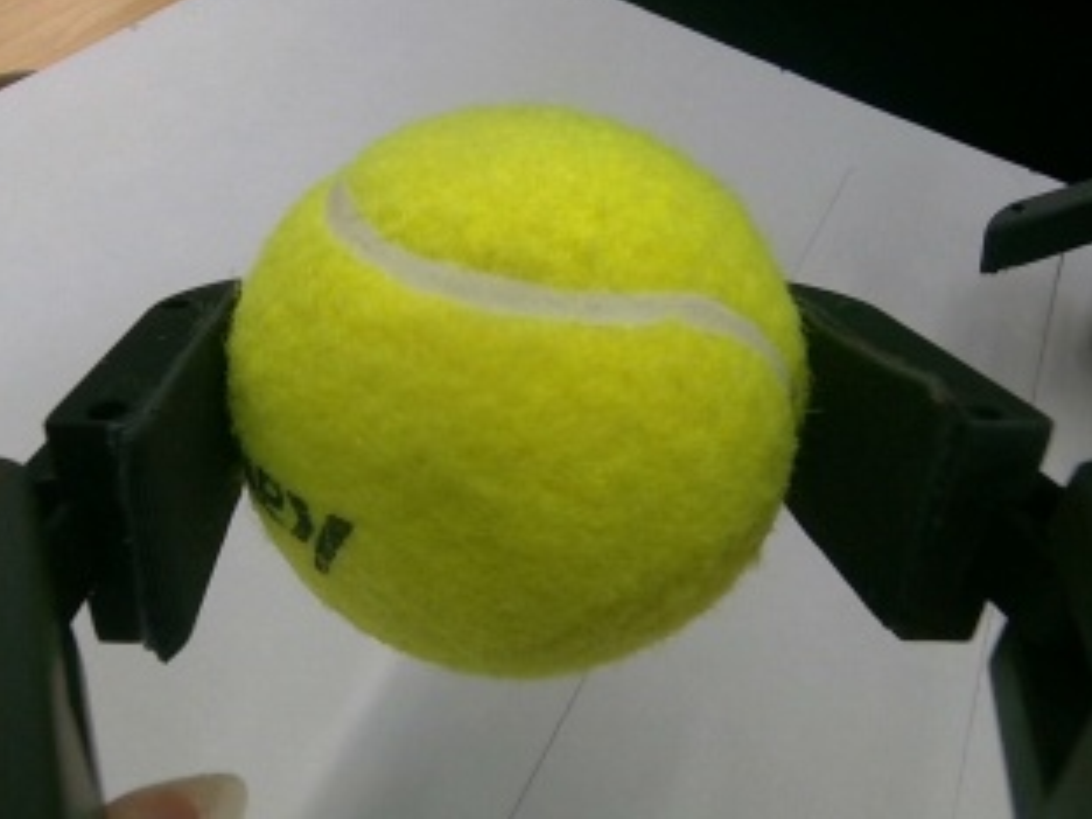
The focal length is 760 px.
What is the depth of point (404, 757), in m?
0.18
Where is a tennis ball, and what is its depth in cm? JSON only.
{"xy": [519, 348], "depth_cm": 7.3}
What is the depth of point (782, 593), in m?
0.21
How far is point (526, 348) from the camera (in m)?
0.07
